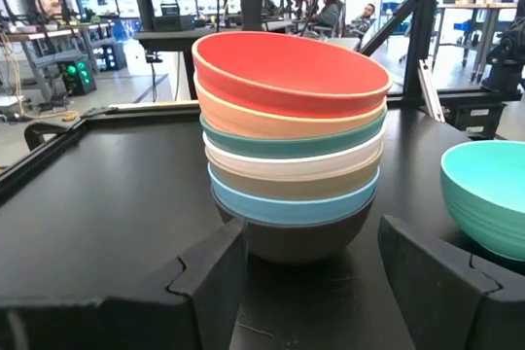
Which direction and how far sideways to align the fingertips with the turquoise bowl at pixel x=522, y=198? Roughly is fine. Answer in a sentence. The lateral move that lines the hand up with the turquoise bowl is 9 inches to the right.
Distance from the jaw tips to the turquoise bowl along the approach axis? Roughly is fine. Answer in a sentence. In the pointing direction, the distance still to close between the jaws and the turquoise bowl is 8 inches.
